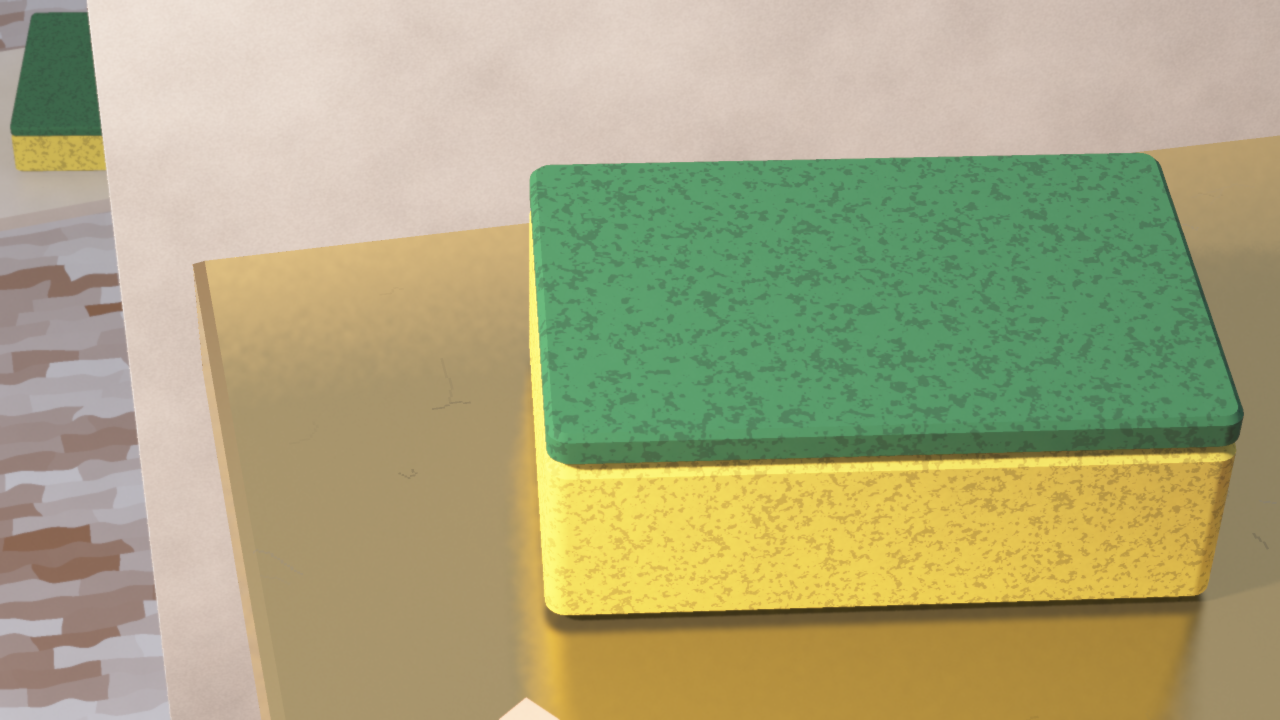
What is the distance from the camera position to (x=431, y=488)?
0.461m

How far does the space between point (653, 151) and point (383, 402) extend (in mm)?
256

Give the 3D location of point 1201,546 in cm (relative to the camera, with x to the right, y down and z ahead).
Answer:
(8.4, 2.8, 43.7)

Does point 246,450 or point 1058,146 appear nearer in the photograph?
point 246,450

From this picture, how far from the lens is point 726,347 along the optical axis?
430 millimetres

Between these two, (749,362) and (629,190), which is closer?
(749,362)

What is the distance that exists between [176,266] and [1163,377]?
1.123 feet

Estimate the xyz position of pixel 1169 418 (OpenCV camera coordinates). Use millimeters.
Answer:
(76, 8, 421)

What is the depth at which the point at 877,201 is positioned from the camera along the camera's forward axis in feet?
1.504

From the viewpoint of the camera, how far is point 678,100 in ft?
2.340

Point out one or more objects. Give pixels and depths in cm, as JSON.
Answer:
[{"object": "sponge", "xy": [872, 384], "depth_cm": 42.5}]

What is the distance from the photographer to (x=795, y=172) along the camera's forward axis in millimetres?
464

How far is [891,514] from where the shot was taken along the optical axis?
1.406 ft

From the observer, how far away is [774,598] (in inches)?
17.25

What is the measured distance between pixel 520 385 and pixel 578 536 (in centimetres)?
5.8

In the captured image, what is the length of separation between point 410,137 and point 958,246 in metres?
0.275

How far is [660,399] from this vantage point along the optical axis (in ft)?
1.382
